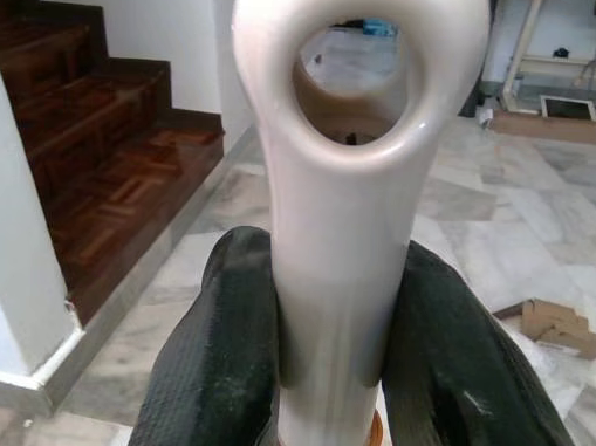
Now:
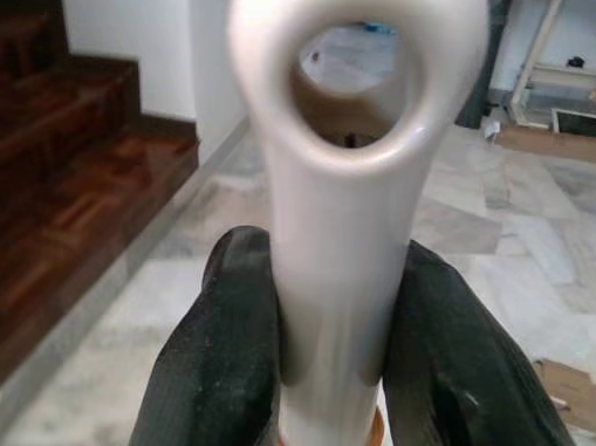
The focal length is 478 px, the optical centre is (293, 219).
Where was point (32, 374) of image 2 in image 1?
[105, 319]
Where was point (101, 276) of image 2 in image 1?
[152, 243]
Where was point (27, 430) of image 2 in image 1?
[105, 362]
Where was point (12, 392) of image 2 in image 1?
[93, 331]
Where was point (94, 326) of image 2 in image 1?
[148, 285]
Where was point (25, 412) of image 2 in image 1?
[100, 351]
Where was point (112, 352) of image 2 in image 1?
[166, 305]
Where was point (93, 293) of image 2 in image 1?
[147, 256]
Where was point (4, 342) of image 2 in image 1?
[86, 288]
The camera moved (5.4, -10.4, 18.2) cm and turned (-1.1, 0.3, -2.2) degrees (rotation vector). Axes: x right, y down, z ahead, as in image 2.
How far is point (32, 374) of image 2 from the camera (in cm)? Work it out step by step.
In image 1: (105, 319)
Lens distortion: small
Without the rotation = (105, 319) rotated by (1.1, -0.3, 2.2) degrees = (99, 302)
Disparity in y = 302 − 374 = -72 px
Pixels from centre = 302 − 219 = 83 px
Depth = (focal length × move down − pixels from centre × move ahead) / disparity = (478 × (-10.4) − 83 × 18.2) / (-72) = (-4971.2 − 1510.6) / (-72) = -6481.8 / (-72) = 90.0 cm
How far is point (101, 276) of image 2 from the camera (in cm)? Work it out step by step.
In image 1: (152, 243)
Lens distortion: small
Without the rotation = (152, 243) rotated by (1.1, -0.3, 2.2) degrees = (149, 228)
Disparity in x = 149 − 101 = 48 px
Pixels from centre = 149 − 293 = -144 px
Depth = (focal length × move right − pixels from centre × move ahead) / disparity = (478 × 5.4 − (-144) × 18.2) / 48 = (2581.2 − (-2620.8)) / 48 = 5202 / 48 = 108.4 cm
